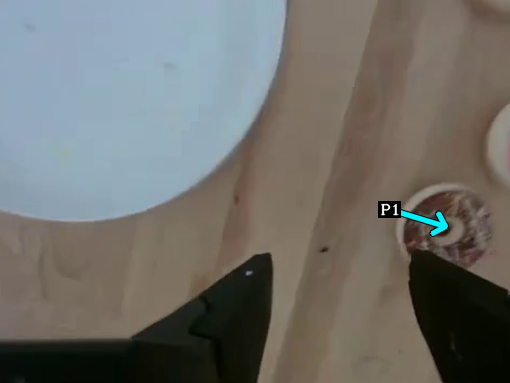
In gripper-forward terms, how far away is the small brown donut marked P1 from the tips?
0.089 m.
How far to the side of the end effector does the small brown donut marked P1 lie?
Right by 0.070 m.
